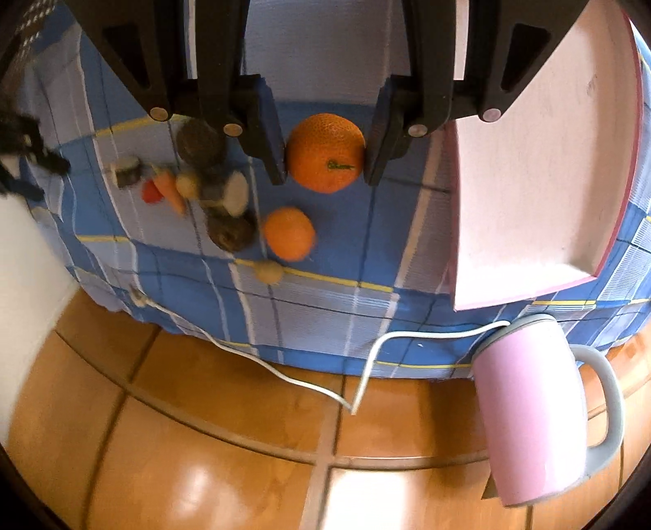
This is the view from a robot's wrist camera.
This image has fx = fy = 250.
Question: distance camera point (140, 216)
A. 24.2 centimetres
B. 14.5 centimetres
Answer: A. 24.2 centimetres

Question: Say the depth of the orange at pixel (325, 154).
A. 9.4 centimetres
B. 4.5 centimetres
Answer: A. 9.4 centimetres

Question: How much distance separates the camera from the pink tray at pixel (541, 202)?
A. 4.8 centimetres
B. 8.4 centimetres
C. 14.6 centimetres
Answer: C. 14.6 centimetres

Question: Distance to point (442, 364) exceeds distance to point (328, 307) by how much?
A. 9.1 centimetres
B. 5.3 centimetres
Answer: B. 5.3 centimetres

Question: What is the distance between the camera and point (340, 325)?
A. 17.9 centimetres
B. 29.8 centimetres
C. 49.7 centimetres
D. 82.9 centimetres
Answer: B. 29.8 centimetres

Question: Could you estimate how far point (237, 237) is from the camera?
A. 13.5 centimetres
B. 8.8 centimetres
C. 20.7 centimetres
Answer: C. 20.7 centimetres

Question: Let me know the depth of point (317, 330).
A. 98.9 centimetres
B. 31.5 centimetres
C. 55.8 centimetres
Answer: B. 31.5 centimetres

